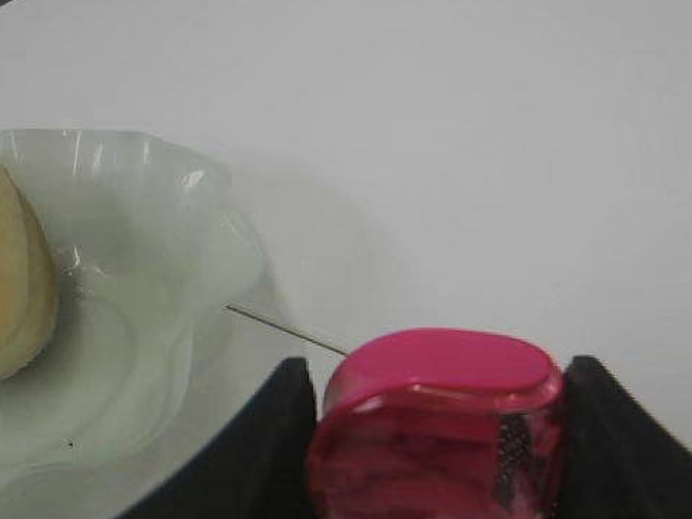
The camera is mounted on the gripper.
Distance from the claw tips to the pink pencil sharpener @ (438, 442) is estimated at 0.021 metres.
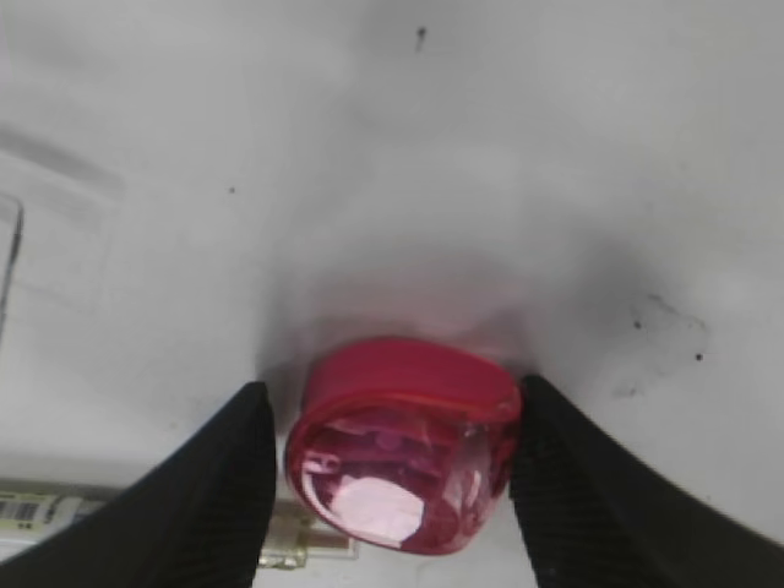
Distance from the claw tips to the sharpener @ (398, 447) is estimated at 0.017 metres.
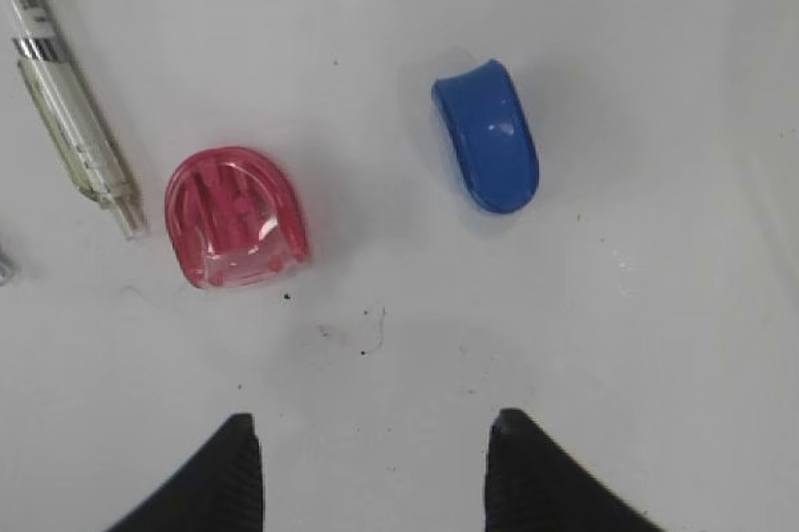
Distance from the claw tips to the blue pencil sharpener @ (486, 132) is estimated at 0.082 metres.
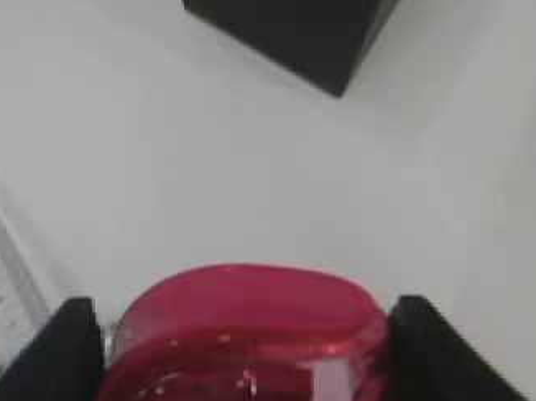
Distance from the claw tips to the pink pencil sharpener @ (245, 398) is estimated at 0.021 metres.
